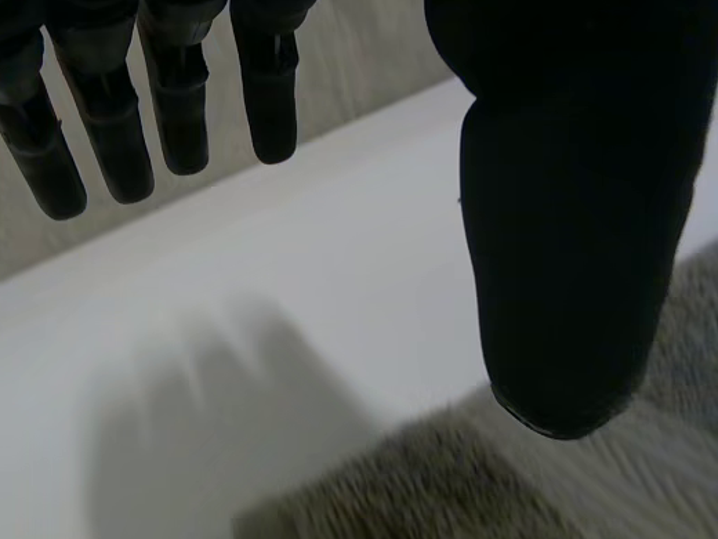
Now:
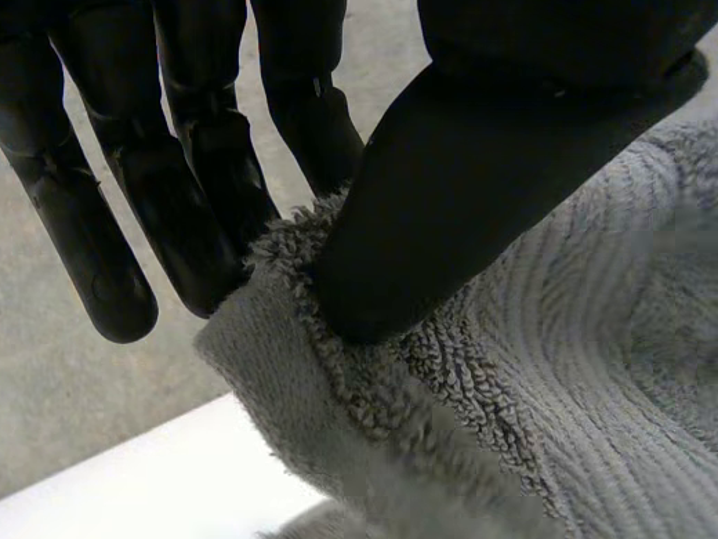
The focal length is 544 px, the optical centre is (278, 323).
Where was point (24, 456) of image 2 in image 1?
out of view
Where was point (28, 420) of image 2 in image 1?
out of view
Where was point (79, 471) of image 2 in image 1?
[8, 285]
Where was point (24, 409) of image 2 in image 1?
out of view
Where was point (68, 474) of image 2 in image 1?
out of view
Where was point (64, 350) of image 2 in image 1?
out of view
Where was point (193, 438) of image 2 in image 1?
[124, 247]
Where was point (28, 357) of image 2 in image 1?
out of view
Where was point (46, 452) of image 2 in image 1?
out of view
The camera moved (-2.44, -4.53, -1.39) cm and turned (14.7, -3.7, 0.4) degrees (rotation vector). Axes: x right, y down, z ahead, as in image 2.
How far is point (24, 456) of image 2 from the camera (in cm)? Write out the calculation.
In image 1: out of view, so can't triangulate
Depth ≈ 52.5 cm
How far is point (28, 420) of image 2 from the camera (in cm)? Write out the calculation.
In image 1: out of view, so can't triangulate
Depth ≈ 52.3 cm
